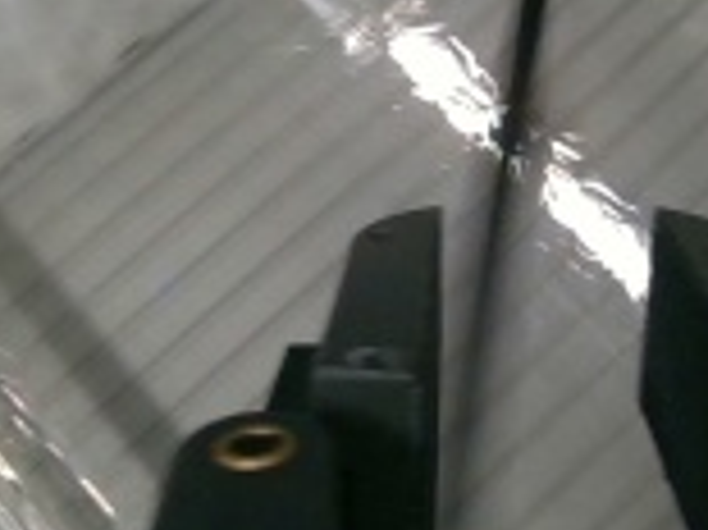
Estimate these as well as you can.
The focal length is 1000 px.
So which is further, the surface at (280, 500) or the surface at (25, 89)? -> the surface at (25, 89)
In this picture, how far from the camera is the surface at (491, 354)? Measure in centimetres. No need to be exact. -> about 19 centimeters
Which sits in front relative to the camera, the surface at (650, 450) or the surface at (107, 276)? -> the surface at (650, 450)
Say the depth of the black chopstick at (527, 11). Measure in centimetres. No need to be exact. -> about 21 centimeters
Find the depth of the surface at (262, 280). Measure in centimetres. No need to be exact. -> about 21 centimeters
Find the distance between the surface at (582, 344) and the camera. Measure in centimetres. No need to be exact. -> about 19 centimeters
